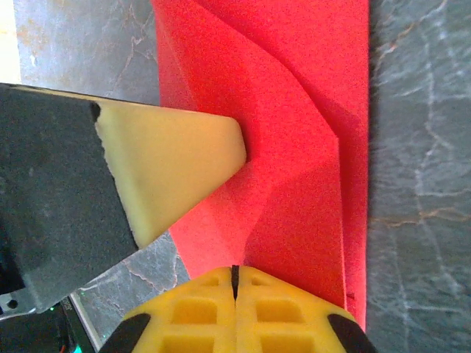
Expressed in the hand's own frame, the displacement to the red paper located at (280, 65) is 10 mm right, 65 mm up and 10 mm forward.
